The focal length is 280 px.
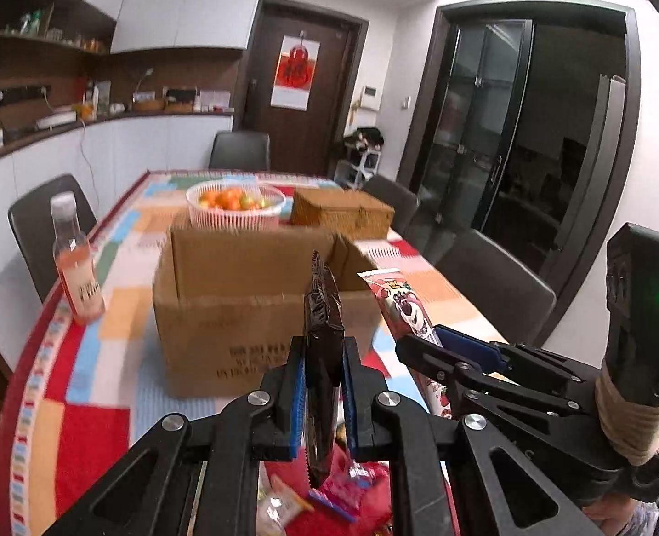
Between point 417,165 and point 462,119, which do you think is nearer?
point 462,119

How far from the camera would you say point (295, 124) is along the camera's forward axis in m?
2.332

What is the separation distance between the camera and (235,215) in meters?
0.584

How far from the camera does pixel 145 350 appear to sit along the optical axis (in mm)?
320

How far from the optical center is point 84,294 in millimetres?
295

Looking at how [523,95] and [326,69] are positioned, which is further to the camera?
[326,69]

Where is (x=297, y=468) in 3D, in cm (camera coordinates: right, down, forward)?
(-3.3, 21.1, 24.3)

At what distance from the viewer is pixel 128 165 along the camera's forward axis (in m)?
1.572

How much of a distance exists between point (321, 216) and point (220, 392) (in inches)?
18.59

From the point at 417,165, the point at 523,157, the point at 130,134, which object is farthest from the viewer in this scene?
the point at 523,157

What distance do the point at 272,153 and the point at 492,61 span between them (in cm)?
198.7

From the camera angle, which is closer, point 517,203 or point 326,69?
point 326,69

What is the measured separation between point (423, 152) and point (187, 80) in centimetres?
191.3

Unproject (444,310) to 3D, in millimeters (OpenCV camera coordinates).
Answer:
(244, 89, 558)

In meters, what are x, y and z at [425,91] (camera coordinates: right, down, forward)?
(0.717, -1.304, 1.707)

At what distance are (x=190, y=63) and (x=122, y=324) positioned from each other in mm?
2194

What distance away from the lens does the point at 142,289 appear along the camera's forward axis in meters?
0.418

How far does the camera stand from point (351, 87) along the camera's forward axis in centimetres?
213.1

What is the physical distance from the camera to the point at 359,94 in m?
2.181

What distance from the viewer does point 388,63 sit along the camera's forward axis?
81.52 inches

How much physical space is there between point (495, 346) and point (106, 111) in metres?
2.386

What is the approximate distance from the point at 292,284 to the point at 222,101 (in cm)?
207.3

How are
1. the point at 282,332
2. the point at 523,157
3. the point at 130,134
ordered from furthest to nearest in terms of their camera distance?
1. the point at 523,157
2. the point at 130,134
3. the point at 282,332
